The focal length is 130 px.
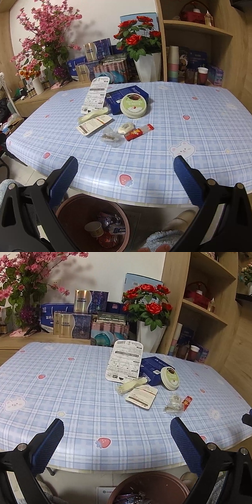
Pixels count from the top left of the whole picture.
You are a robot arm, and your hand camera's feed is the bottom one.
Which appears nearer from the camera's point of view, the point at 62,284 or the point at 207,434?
the point at 207,434

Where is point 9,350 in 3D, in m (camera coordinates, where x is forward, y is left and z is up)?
(0.590, 0.722, 0.178)

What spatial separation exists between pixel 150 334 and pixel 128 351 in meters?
0.31

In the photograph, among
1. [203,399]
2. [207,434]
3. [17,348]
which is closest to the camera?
[207,434]

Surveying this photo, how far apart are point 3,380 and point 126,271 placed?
3.332ft

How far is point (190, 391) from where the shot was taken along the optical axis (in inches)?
19.20

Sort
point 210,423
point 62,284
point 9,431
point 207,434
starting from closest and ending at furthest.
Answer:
point 9,431 < point 207,434 < point 210,423 < point 62,284

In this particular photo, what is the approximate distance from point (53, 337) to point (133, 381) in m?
0.69

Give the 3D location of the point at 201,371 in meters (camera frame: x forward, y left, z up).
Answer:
(0.714, -0.452, 0.041)

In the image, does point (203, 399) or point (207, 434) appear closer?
point (207, 434)

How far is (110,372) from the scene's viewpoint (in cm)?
44.3

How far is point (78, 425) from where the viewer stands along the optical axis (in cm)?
26.4

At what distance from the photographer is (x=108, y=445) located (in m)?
0.24

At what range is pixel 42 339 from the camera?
2.391ft

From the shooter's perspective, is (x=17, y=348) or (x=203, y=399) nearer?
(x=203, y=399)

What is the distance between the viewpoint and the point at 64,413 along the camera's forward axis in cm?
28.1

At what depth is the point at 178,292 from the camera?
23.63 inches

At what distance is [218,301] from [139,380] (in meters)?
0.94

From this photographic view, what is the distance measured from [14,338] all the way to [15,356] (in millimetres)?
432

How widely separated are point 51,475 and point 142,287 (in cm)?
104.9

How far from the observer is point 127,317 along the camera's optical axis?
76.3 centimetres

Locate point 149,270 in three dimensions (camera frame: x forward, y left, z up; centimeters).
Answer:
(77.6, -19.4, 81.9)

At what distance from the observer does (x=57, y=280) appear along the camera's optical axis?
737 millimetres
